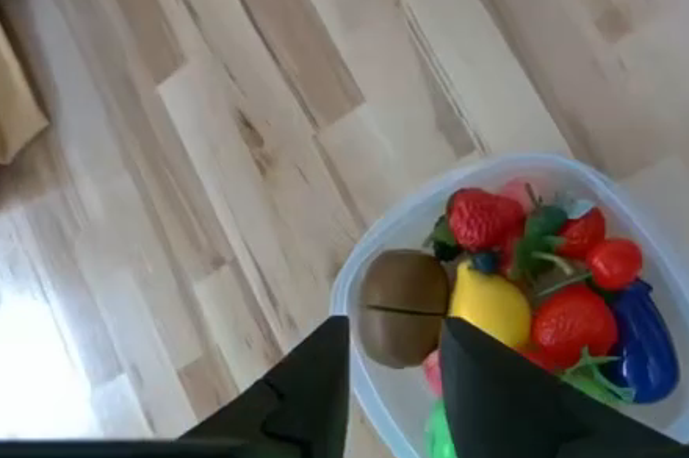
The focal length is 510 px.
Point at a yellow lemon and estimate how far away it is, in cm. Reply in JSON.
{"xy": [487, 297], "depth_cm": 25.1}
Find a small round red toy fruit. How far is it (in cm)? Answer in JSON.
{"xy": [616, 255], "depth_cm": 23.3}
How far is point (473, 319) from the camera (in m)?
0.25
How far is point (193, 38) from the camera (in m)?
0.35
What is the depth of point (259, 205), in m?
0.34
